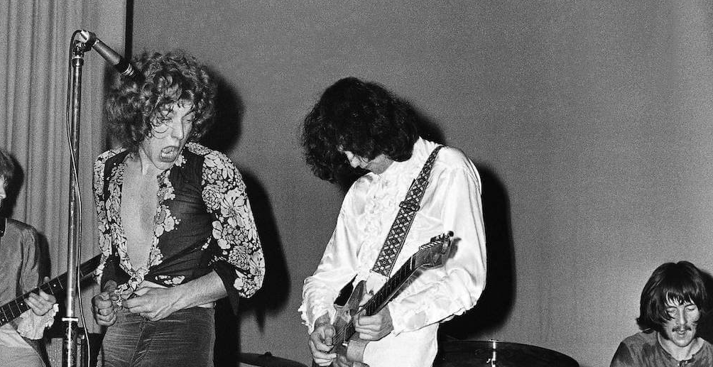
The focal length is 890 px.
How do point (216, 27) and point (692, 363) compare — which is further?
point (216, 27)

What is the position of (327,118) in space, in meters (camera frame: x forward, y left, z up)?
(2.97, 0.10, 0.22)

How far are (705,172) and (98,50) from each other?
4.04 metres

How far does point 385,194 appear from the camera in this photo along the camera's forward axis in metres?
2.91

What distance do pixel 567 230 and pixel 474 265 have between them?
9.93ft

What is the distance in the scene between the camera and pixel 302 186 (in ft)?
19.5

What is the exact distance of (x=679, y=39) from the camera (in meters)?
5.50

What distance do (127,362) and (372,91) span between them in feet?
3.82

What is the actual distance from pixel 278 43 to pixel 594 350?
2871 millimetres

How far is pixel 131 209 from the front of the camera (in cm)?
271

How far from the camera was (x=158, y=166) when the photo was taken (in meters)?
2.74

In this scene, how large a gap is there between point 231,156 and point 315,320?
332 cm

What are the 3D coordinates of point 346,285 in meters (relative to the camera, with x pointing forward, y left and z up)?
(3.00, 0.03, -0.34)

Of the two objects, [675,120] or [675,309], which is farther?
[675,120]

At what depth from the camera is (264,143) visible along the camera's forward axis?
6057 mm

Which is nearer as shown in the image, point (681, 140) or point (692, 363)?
point (692, 363)

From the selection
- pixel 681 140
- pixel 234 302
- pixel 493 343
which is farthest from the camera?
pixel 681 140

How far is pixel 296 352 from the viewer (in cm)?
574

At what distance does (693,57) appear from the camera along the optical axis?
5.46 m

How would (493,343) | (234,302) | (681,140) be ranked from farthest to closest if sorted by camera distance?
(681,140)
(493,343)
(234,302)

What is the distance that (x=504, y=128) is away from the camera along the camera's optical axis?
5669 mm

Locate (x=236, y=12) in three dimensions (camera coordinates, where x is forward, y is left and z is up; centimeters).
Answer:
(623, 84, 120)

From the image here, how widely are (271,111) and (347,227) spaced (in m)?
3.16
